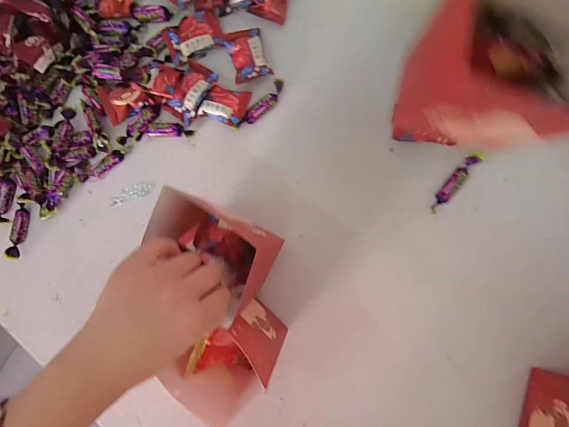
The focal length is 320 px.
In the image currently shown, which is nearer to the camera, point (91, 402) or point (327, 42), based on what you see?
point (91, 402)

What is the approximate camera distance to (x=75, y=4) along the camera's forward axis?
0.447m

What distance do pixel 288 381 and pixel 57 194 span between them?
384 millimetres

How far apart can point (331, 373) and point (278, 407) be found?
0.251ft

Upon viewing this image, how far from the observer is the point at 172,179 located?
430 millimetres

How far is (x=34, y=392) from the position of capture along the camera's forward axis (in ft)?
0.682

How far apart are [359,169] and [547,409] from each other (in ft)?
1.077

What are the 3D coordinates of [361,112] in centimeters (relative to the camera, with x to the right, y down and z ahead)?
(10.1, -13.1, 42.3)

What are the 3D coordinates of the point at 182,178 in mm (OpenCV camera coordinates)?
(-134, -45, 428)

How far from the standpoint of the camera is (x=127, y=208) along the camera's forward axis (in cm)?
43.6

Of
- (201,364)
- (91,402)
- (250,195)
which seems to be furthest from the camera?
(250,195)

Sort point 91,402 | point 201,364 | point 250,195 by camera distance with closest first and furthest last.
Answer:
1. point 91,402
2. point 201,364
3. point 250,195

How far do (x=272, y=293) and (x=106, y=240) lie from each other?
23.3cm

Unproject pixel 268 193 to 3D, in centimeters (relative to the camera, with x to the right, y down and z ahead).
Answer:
(-2.1, -2.5, 42.3)

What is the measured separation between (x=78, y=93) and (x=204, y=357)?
39.7 cm

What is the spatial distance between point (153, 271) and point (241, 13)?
1.207 ft

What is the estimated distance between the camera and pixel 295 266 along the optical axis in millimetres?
423

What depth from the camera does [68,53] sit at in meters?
0.447

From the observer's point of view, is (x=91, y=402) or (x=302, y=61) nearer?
(x=91, y=402)

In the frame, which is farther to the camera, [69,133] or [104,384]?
[69,133]

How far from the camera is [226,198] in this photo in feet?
1.366

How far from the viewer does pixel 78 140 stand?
441 millimetres

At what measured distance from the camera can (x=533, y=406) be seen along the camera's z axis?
32.5 centimetres
